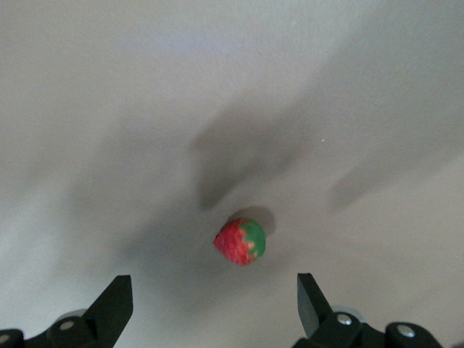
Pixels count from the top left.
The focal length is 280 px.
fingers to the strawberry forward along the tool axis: 3 cm
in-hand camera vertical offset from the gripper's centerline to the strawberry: up: 1 cm
